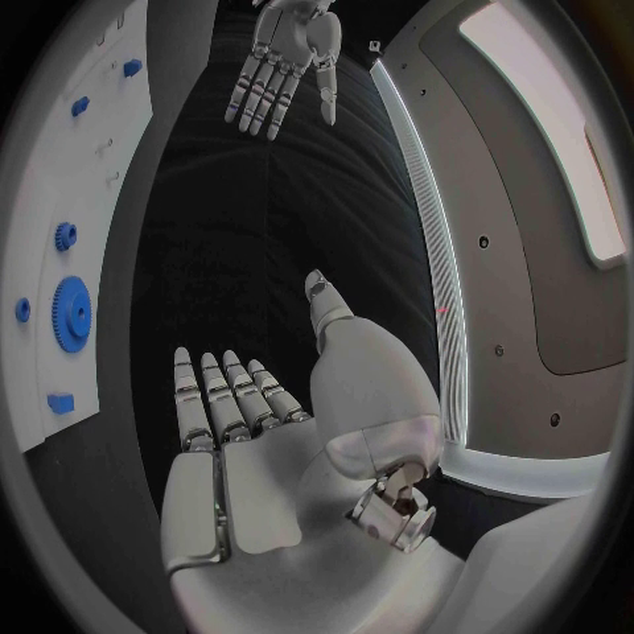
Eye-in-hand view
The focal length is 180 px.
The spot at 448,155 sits 0.948 metres from the camera.
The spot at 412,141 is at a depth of 1.212 metres.
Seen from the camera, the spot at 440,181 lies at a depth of 1.052 metres.
